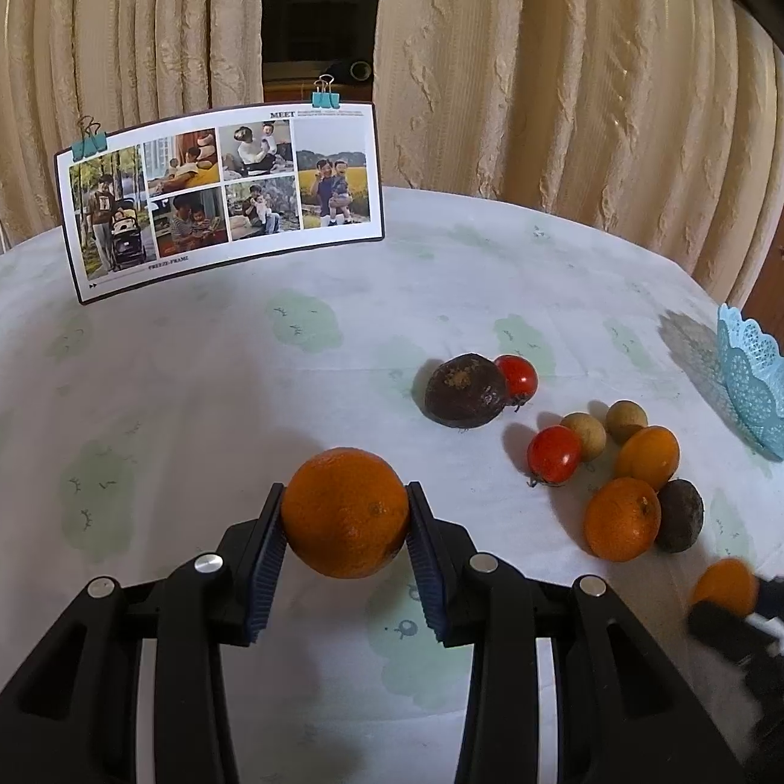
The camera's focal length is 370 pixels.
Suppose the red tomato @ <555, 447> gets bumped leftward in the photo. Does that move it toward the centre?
yes
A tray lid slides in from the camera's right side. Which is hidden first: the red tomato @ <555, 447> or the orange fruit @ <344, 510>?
the red tomato
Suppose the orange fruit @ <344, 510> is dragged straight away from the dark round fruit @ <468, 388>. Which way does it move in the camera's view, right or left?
left
